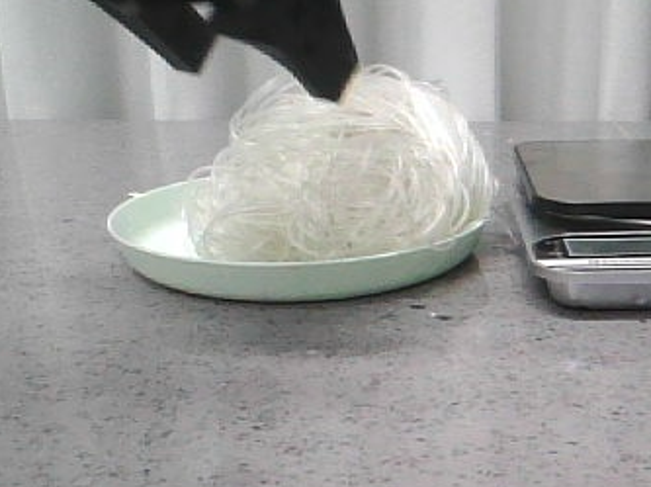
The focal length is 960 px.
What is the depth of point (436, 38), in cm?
83.5
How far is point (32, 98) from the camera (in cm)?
84.2
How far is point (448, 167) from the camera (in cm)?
44.5
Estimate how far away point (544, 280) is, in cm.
39.0
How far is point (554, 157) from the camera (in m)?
0.93
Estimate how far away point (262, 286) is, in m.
0.39
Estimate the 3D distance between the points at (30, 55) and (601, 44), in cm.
49.2
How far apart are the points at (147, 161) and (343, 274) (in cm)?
63.5
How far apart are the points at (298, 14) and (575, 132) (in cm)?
63.5
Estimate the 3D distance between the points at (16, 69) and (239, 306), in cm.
57.0
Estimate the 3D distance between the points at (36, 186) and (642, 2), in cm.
55.9
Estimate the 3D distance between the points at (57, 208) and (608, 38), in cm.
51.7
